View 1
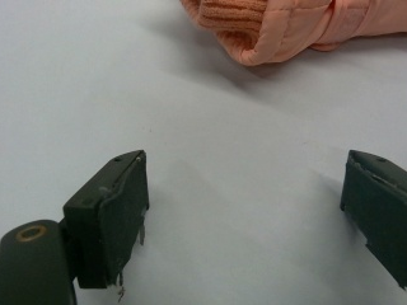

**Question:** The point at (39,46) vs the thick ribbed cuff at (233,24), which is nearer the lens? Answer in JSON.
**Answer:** {"result": "thick ribbed cuff at (233,24)"}

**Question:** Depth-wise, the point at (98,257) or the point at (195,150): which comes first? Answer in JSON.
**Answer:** {"result": "point at (98,257)"}

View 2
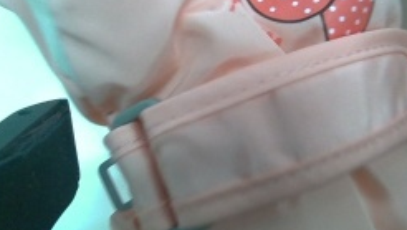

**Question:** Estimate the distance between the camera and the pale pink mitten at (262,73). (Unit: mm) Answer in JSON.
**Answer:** {"result_mm": 54}

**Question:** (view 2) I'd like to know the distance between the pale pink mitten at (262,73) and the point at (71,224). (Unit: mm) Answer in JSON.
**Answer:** {"result_mm": 126}

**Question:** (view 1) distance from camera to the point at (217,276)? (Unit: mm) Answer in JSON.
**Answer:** {"result_mm": 94}

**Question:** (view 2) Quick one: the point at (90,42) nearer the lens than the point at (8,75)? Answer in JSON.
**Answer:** {"result": true}

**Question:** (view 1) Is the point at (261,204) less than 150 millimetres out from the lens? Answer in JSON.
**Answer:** {"result": true}

